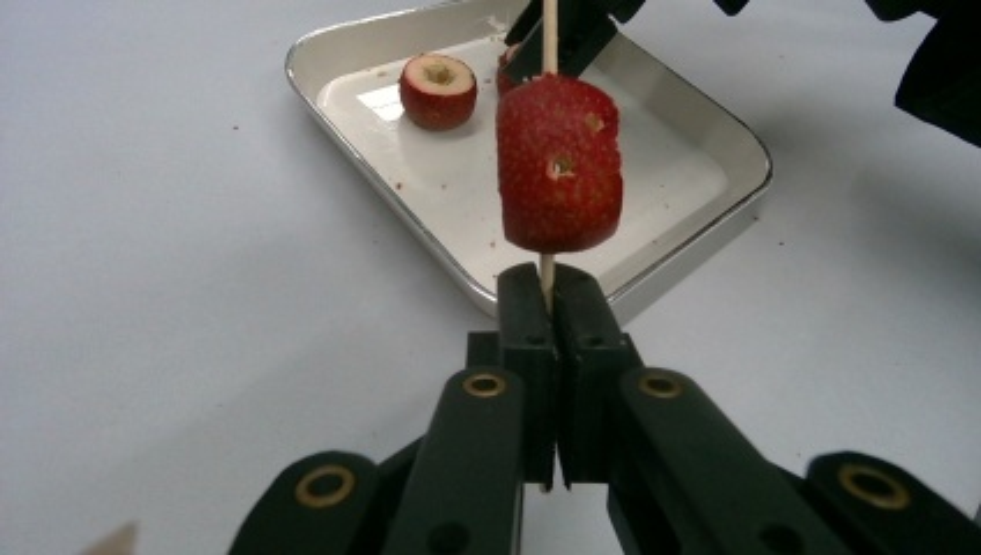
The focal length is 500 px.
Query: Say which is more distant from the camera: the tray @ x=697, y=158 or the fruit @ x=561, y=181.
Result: the tray
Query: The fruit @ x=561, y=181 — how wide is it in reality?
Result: about 2.0 cm
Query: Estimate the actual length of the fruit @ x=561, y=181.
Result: about 2.9 cm
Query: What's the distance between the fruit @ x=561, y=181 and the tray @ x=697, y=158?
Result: about 16.2 cm
